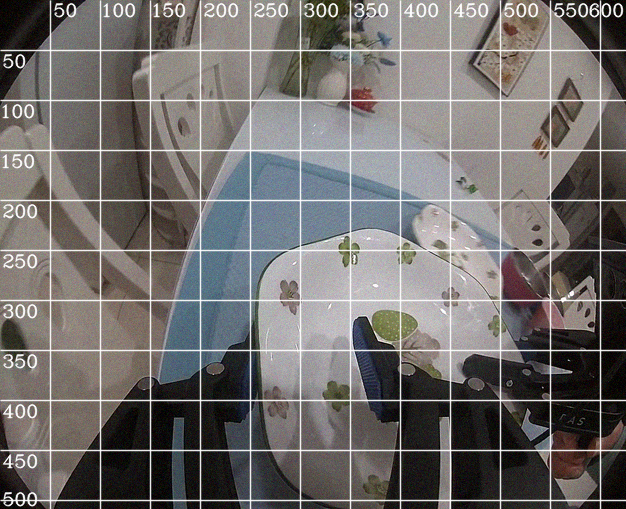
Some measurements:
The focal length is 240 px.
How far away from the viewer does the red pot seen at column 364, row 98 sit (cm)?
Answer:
65.4 cm
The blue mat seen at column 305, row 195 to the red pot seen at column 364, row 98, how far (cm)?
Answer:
60.5 cm
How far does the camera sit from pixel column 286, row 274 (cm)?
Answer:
13.0 cm
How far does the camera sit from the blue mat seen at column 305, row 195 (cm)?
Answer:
30.5 cm
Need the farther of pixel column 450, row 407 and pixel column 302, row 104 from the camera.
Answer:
Pixel column 302, row 104
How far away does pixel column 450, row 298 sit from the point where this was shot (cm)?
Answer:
17.0 cm
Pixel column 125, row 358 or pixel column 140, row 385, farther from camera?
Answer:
Pixel column 125, row 358
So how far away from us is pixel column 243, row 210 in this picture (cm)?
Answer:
25.9 cm
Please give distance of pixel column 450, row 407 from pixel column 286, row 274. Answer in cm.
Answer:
10.1 cm
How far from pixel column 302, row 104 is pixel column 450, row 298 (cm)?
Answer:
66.1 cm
